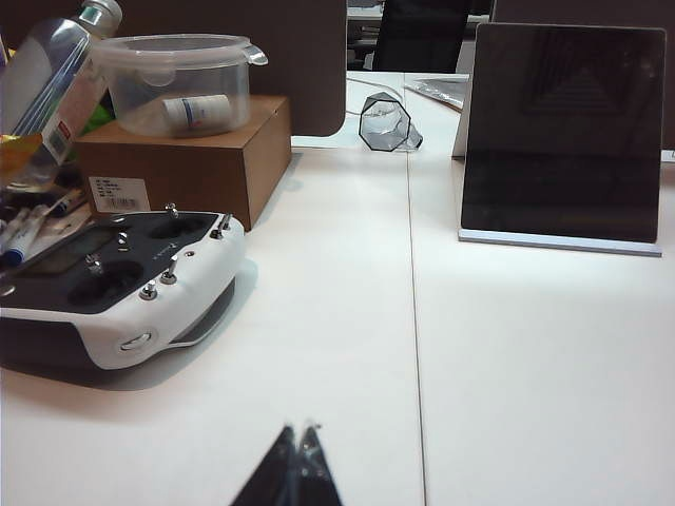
With the gripper as reference, the white remote controller @ (115, 290) sits to the left.
The along-axis distance from the fingertips to the cardboard box @ (199, 158) works out to 36.3 cm.
With respect to the fingers, the cardboard box @ (199, 158) is located on the left.
To be level with the white remote controller @ (115, 290), the gripper must still advance 17.8 cm.
